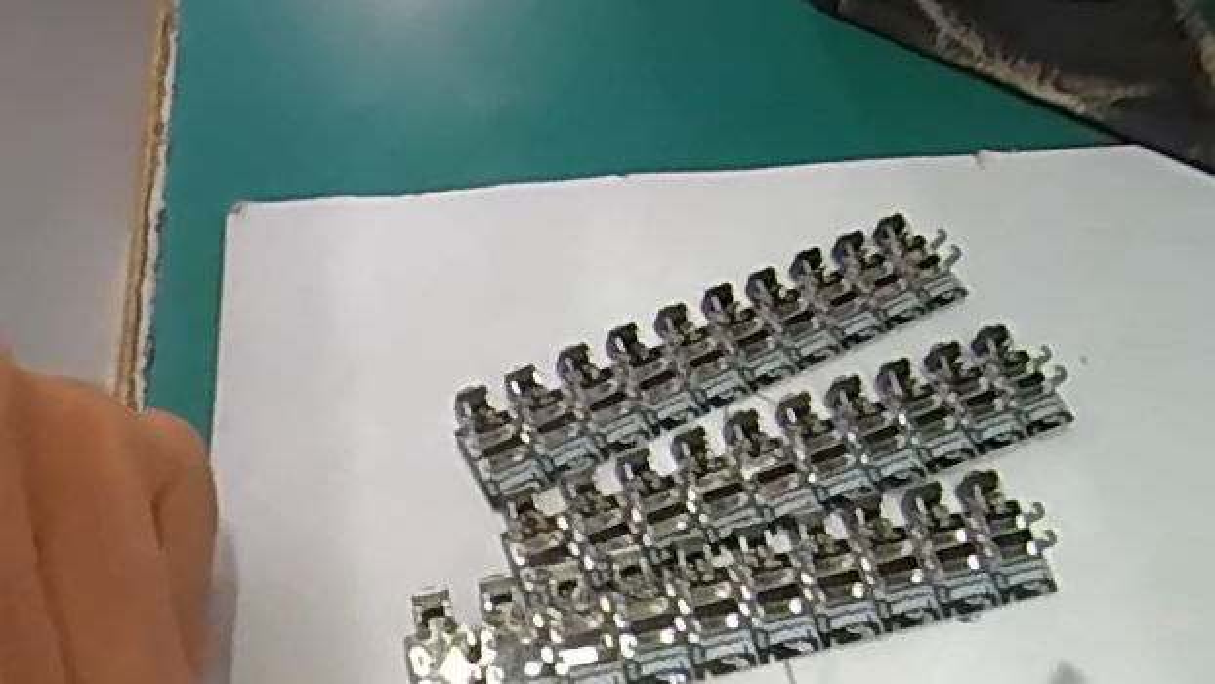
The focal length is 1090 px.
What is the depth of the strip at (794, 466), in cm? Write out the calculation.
Edge pixels: (508, 556), (1062, 368)
True span ~ 10.7 cm
Apparent span = sqrt((1062 - 508)**2 + (556 - 368)**2) = 585 px
Depth = focal length * true span / apparent span = 1090 * 10.7 / 585 = 19.9 cm
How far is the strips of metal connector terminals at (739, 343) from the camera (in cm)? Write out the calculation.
Edge pixels: (465, 458), (946, 236)
True span ~ 10.5 cm
Apparent span = sqrt((946 - 465)**2 + (458 - 236)**2) = 530 px
Depth = focal length * true span / apparent span = 1090 * 10.5 / 530 = 21.6 cm
